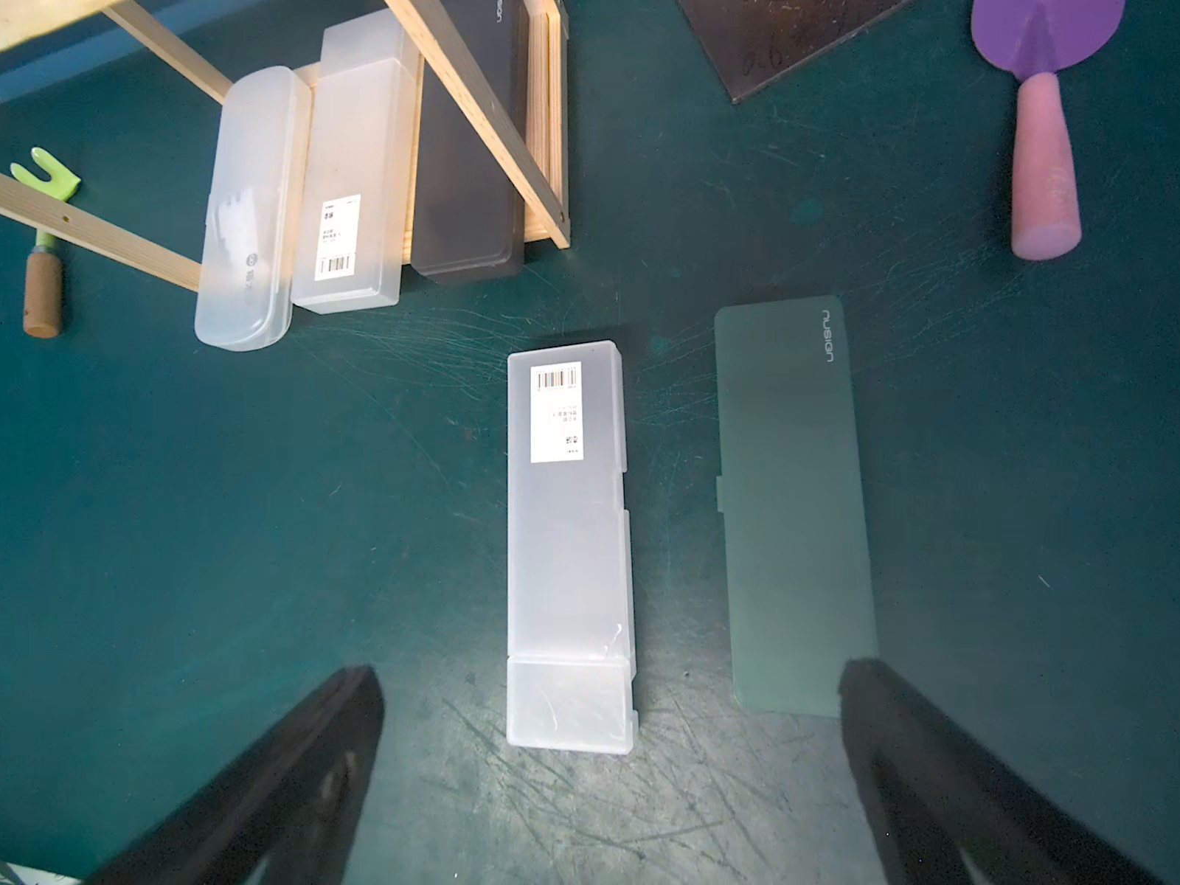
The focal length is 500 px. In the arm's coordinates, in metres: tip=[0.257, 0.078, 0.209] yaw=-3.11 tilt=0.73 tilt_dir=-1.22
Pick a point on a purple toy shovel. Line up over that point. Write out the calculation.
Purple toy shovel: at (1035, 38)
Going straight down, the gripper lands at: (696, 596)
Gap right in the image ≈ 0.204 m
Gap up in the image ≈ 0.291 m
Image right, in the arm's axes = (cos(yaw), sin(yaw)) = (cos(-3.11), sin(-3.11)) = (-1.000, -0.032)
Image up, in the arm's axes = (-sin(yaw), cos(yaw)) = (0.032, -1.000)
Move = gap right × image right + gap up × image up = 0.204 × (-1.000, -0.032) + 0.291 × (0.032, -1.000) = (-0.195, -0.298) m
Target = tip + move = (0.257, 0.078) + (-0.195, -0.298) = (0.062, -0.220) m
Distance to move = √((-0.195)² + (-0.298)²) = 0.356 m
Lined up to begin with (within 0.02 m)? 0.356 ≥ 0.02, so no
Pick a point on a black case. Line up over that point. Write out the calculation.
Black case: at (470, 213)
Going straight down, the gripper lands at: (696, 596)
Gap right in the image ≈ -0.130 m
Gap up in the image ≈ 0.218 m
Image right, in the arm's axes = (cos(yaw), sin(yaw)) = (cos(-3.11), sin(-3.11)) = (-1.000, -0.032)
Image up, in the arm's axes = (-sin(yaw), cos(yaw)) = (0.032, -1.000)
Move = gap right × image right + gap up × image up = -0.130 × (-1.000, -0.032) + 0.218 × (0.032, -1.000) = (0.137, -0.214) m
Target = tip + move = (0.257, 0.078) + (0.137, -0.214) = (0.394, -0.136) m
Distance to move = √(0.137² + (-0.214)²) = 0.254 m
Lined up to begin with (within 0.02 m)? 0.254 ≥ 0.02, so no
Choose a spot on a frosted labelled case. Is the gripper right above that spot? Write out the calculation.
Frosted labelled case: at (568, 521)
Going straight down, the gripper lands at: (696, 596)
Gap right in the image ≈ -0.071 m
Gap up in the image ≈ 0.039 m
Image right, in the arm's axes = (cos(yaw), sin(yaw)) = (cos(-3.11), sin(-3.11)) = (-1.000, -0.032)
Image up, in the arm's axes = (-sin(yaw), cos(yaw)) = (0.032, -1.000)
Move = gap right × image right + gap up × image up = -0.071 × (-1.000, -0.032) + 0.039 × (0.032, -1.000) = (0.072, -0.037) m
Target = tip + move = (0.257, 0.078) + (0.072, -0.037) = (0.329, 0.041) m
Distance to move = √(0.072² + (-0.037)²) = 0.081 m
Lined up (within 0.02 m)? 0.081 ≥ 0.02, so no
